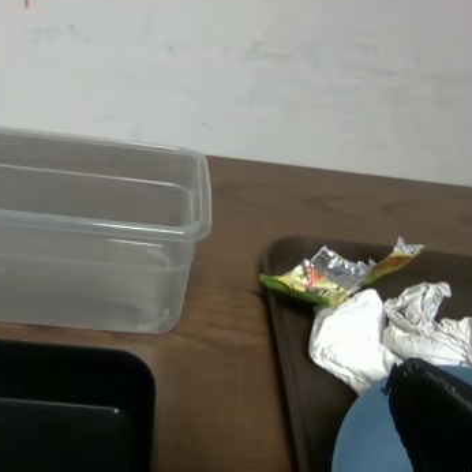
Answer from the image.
If I want the fingers aimed exactly at the plate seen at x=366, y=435, how do I shift them without going forward? I need it in centimeters. Answer in a sentence.
=> It needs 10.0 centimeters to the right and 13.3 centimeters down.
Still short of the plate after the jaws advance 4 centimeters straight ahead? (yes/no)
=> yes
